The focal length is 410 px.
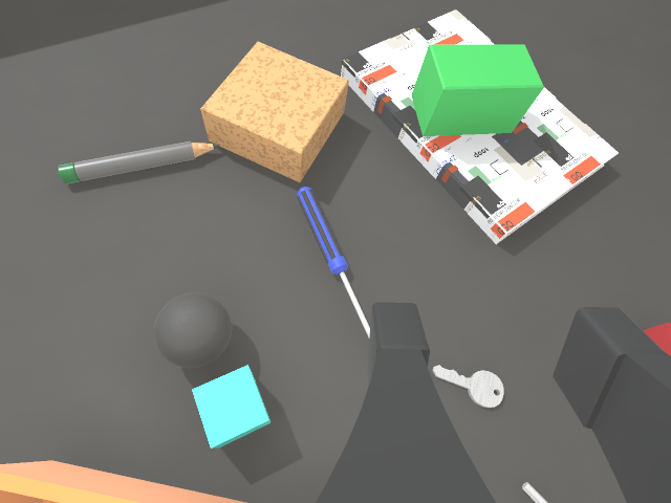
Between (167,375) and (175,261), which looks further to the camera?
(175,261)

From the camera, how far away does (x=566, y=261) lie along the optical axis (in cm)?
30.9

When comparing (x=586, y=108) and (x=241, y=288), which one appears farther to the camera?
(x=586, y=108)

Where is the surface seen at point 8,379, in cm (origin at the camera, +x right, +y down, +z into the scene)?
(-18.8, 7.4, 23.7)

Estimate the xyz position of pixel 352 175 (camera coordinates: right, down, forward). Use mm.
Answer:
(14, -59, 322)

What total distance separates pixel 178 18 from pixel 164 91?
0.294ft

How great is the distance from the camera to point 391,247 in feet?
0.979

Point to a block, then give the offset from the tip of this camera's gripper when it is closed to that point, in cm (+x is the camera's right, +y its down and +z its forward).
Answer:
[474,89], offset (6.2, -13.1, 19.2)

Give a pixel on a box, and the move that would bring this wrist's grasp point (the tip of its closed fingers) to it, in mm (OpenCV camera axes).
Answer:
(276, 110), offset (-76, -121, 204)

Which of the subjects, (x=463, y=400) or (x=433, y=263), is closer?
(x=463, y=400)

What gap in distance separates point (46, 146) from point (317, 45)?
238 millimetres

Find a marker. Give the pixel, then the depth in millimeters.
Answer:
(132, 161), 293 millimeters

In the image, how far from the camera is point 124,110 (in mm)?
325

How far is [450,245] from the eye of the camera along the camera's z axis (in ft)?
0.998

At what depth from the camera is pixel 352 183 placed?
31.8cm

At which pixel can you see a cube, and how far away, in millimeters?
(231, 407), 214 millimeters

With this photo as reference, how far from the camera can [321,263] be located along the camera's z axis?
28.7 cm

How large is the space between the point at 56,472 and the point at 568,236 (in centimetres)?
35.5

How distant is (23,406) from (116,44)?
29.2 centimetres

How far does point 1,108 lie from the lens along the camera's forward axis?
1.030 feet

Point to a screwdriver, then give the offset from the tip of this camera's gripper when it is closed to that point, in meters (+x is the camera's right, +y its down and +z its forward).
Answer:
(327, 243), offset (-0.039, -0.025, 0.190)

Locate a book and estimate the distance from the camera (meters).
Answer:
[478, 162], 0.317 meters

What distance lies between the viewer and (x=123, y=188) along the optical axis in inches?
11.66
